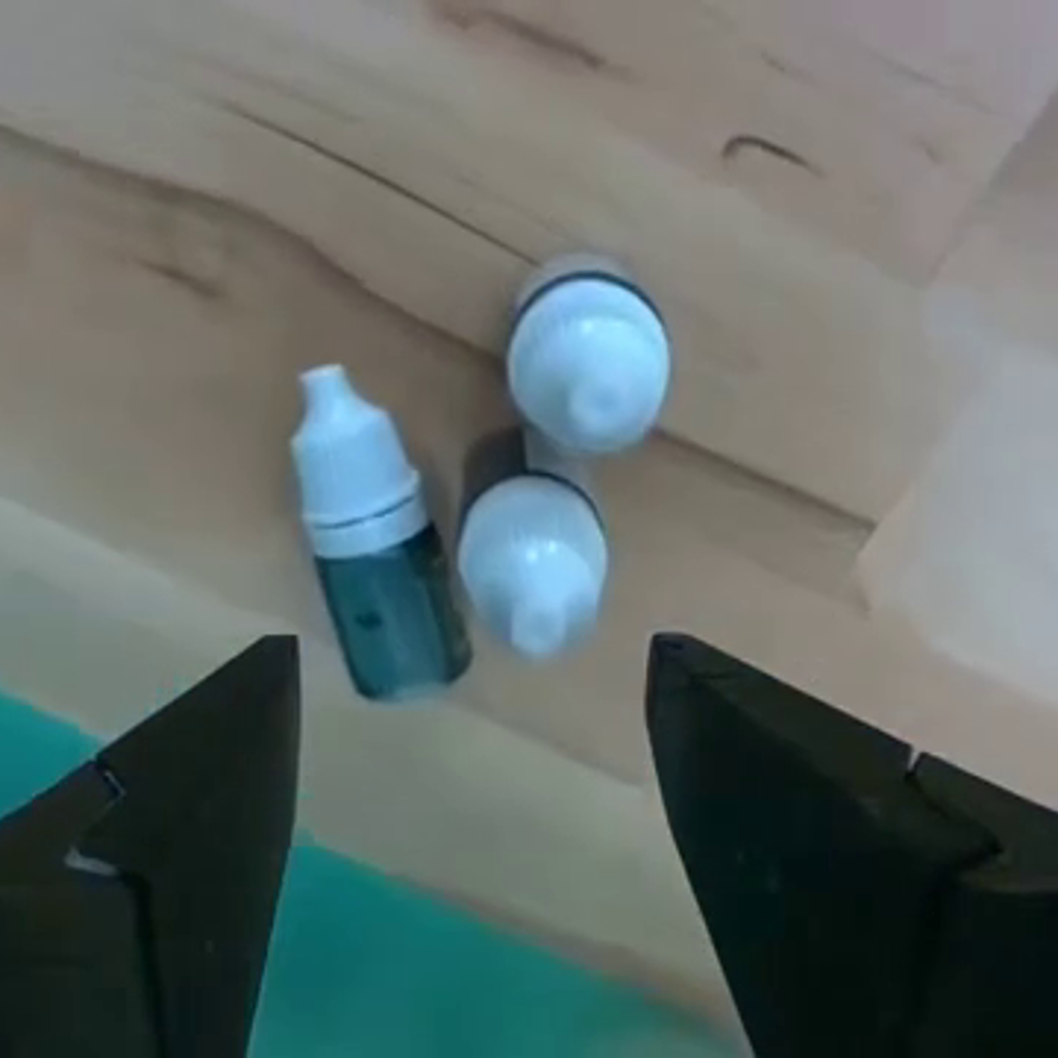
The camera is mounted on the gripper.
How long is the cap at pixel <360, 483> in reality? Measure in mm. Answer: Roughly 26 millimetres.
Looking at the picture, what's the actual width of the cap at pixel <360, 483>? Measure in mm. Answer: I'd put it at 15 millimetres.
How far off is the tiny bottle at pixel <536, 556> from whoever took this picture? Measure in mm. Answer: That's 106 millimetres.
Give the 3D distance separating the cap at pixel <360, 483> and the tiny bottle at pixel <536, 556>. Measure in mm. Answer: Around 32 millimetres.
